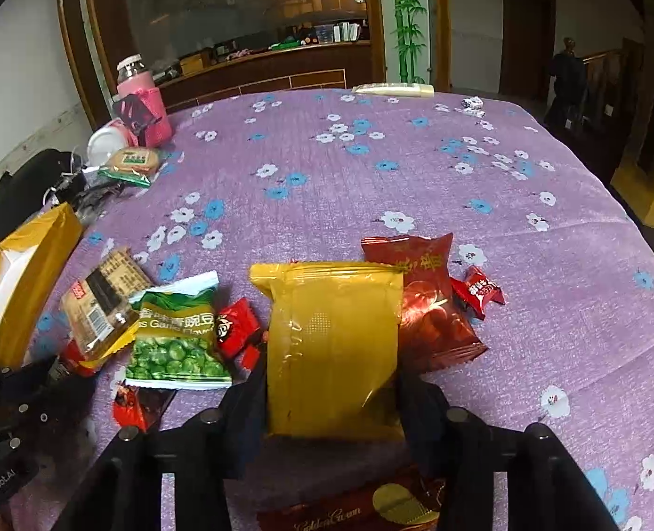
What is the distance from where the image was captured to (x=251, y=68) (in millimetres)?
899

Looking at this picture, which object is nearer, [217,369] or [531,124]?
[217,369]

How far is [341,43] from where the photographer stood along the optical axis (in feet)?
2.695

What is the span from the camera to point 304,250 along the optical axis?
18.8 centimetres

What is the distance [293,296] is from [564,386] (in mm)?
142

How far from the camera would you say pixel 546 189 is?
0.210 metres

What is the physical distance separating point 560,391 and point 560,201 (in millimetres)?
184

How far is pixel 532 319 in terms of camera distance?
131 millimetres

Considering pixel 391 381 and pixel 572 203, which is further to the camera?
pixel 572 203

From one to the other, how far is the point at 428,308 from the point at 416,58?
4.106 ft

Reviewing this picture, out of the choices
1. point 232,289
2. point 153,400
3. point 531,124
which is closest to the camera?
point 153,400

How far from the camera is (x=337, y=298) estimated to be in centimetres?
11.1

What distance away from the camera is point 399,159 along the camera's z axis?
0.263 metres

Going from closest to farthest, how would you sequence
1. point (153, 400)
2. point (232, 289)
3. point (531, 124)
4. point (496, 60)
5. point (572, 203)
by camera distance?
point (153, 400) < point (232, 289) < point (572, 203) < point (531, 124) < point (496, 60)

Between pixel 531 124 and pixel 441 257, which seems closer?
pixel 441 257

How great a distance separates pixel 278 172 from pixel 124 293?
0.584 feet

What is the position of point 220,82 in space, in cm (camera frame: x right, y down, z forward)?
(-42.8, -74.4, 93.9)

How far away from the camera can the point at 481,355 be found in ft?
0.405

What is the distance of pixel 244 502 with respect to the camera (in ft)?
0.288

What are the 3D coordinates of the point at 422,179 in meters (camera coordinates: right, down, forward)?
(0.082, -0.076, 0.235)

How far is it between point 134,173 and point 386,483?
0.407 metres

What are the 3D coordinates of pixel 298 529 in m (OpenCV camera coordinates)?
(-0.012, 0.099, 0.075)

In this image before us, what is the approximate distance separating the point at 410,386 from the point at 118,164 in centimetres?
41.6
